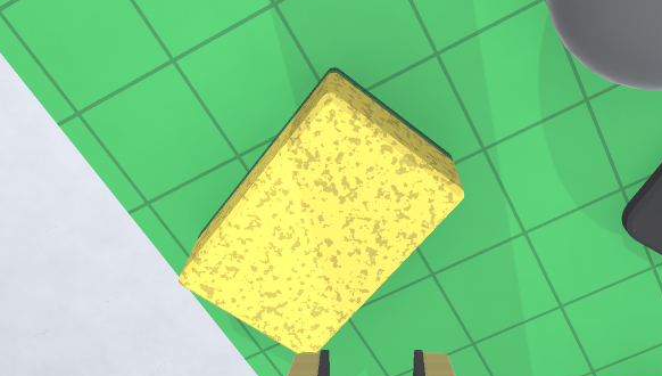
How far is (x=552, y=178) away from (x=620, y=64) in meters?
0.079

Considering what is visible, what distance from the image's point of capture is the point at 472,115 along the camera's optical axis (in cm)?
22.0

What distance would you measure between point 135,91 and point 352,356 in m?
0.143

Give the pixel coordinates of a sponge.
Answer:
(323, 217)

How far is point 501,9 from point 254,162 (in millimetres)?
106

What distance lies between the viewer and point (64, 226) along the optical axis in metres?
1.026

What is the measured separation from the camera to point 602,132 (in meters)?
0.220

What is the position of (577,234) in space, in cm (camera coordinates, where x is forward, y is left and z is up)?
(24.0, -10.0, -1.9)

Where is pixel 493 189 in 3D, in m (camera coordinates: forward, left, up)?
(0.233, -0.064, -0.001)

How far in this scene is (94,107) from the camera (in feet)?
0.741

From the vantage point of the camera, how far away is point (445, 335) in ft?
0.868

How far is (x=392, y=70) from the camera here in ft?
0.701

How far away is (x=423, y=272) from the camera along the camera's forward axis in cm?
25.1

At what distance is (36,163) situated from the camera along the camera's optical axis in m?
0.978
